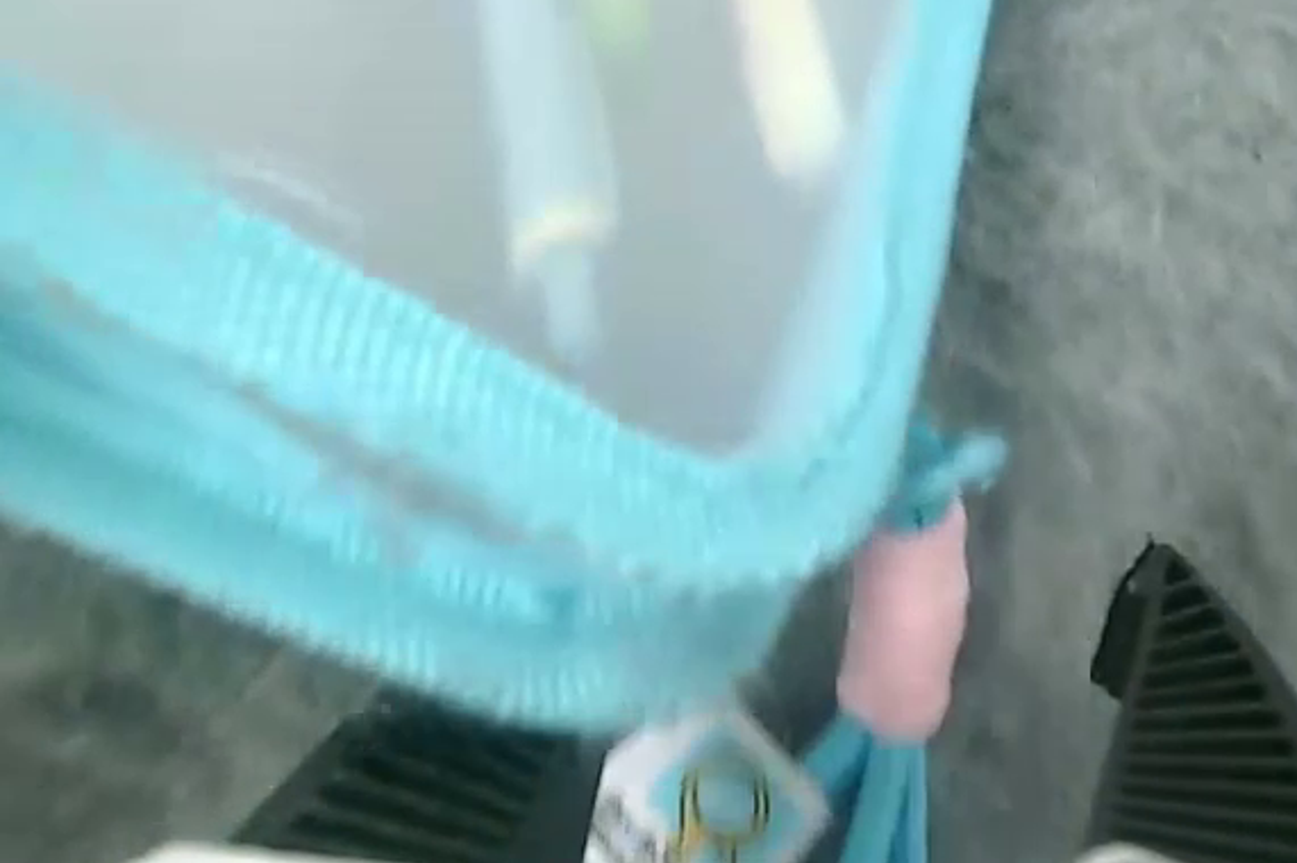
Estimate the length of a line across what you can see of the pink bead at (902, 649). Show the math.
Physical span ≈ 3.1 cm
Edges: (891, 735), (918, 533)
Apparent span = √((918 - 891)² + (735 - 533)²) = 204 px
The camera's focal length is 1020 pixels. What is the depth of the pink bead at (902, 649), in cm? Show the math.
Distance = focal length · physical span / apparent span = 1020 · 3.1 / 204 = 15.5 cm
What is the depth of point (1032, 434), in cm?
17.5
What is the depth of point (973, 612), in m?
0.17
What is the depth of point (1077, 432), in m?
0.17
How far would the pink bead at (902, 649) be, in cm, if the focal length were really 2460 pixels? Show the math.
Distance = focal length · physical span / apparent span = 2460 · 3.1 / 204 = 37.4 cm
